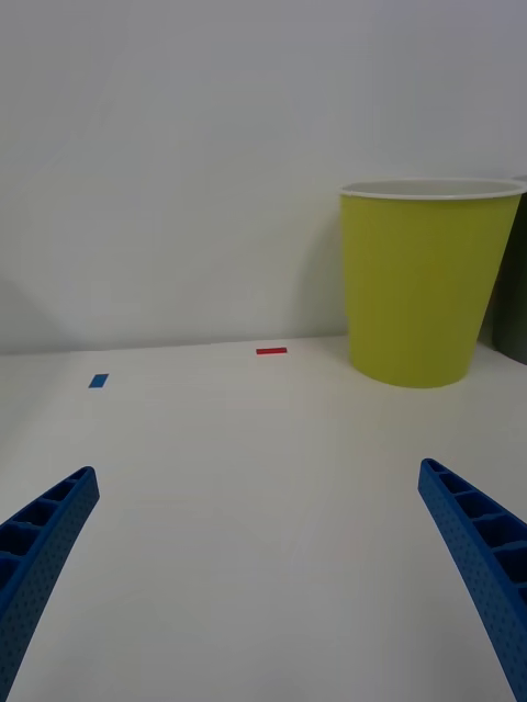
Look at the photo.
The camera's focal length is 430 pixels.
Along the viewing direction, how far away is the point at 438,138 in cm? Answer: approximately 57.9cm
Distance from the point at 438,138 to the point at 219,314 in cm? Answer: approximately 39.2cm
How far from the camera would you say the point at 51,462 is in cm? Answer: approximately 43.0cm
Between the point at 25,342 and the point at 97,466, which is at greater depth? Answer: the point at 25,342
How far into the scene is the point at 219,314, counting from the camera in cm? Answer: approximately 66.7cm
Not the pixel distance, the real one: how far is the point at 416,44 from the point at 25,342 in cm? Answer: approximately 68.4cm
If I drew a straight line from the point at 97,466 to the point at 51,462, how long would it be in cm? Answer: approximately 5.0cm
